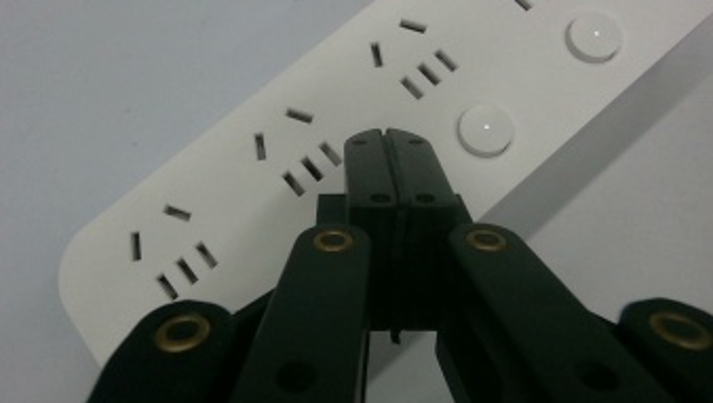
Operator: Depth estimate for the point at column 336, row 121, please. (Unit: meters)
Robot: 0.125 meters
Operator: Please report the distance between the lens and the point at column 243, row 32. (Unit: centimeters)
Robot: 16.7 centimeters
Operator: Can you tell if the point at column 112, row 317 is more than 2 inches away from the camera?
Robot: yes
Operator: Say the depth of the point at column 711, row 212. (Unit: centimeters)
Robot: 14.5 centimeters
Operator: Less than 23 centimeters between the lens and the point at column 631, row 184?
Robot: yes
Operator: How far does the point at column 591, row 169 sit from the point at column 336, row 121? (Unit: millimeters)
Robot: 87 millimeters
